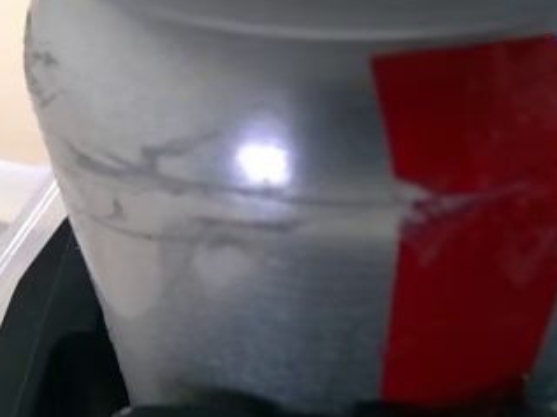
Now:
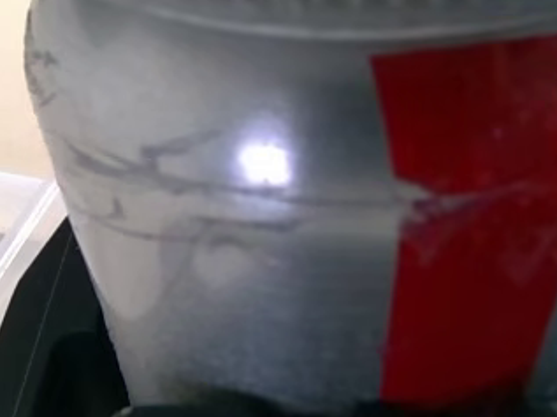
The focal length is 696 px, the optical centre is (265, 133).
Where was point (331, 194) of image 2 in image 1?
moved
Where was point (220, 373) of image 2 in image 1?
on the gripper
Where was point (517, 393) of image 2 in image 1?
on the gripper
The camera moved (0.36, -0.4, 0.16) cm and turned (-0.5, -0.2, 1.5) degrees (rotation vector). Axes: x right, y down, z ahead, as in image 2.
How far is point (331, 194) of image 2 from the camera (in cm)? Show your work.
In image 1: it moved, so can't triangulate
Depth ≈ 5.3 cm
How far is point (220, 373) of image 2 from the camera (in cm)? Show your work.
In image 1: it moves with the camera, so can't triangulate
Depth ≈ 6.6 cm
